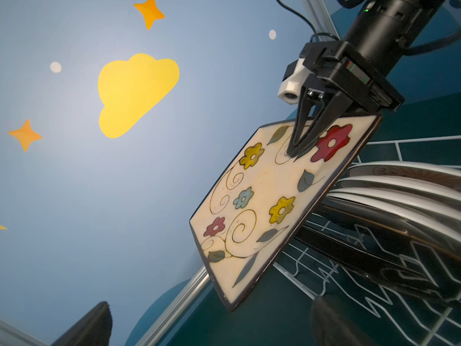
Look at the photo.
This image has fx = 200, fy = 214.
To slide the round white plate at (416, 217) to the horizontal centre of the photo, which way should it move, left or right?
left
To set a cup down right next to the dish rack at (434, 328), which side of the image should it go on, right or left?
right
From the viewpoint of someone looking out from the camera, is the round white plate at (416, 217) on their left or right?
right
